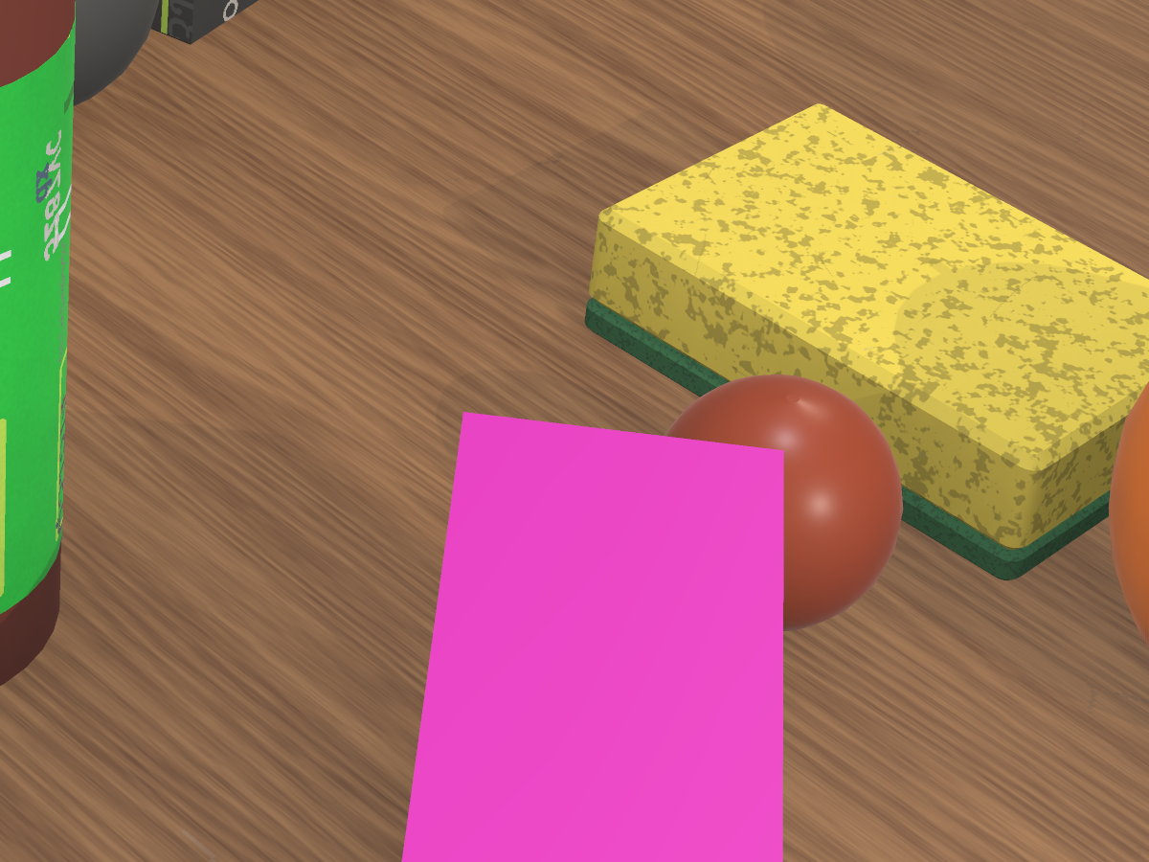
### Pixel (x=49, y=216) vs the sponge @ (x=892, y=322): is the first one nearer the camera?
(1) Yes
(2) No
(1) Yes

### Range to pixel (x=497, y=700)?
(1) 44.3 centimetres
(2) 22.7 centimetres
(1) 44.3 centimetres

### Depth of pixel (x=434, y=599) from the viewer?
(1) 39.2 centimetres
(2) 80.7 centimetres
(3) 56.3 centimetres
(3) 56.3 centimetres

### Is the distance from the camera to pixel (x=473, y=486) greater than the distance to pixel (x=825, y=303)?
(1) Yes
(2) No
(2) No

